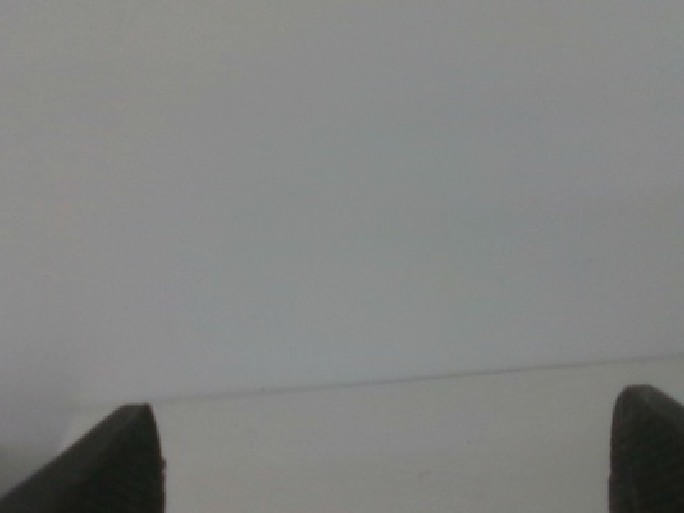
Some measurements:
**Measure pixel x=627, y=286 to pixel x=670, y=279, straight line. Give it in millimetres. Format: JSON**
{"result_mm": 38}

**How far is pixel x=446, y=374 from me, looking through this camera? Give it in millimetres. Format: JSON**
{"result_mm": 675}

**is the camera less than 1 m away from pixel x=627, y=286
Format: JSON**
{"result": true}

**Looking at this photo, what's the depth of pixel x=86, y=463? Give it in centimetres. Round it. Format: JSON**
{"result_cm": 10}

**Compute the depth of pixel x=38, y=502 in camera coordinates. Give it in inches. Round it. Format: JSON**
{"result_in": 3}

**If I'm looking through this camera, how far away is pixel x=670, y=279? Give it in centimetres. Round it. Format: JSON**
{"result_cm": 65}

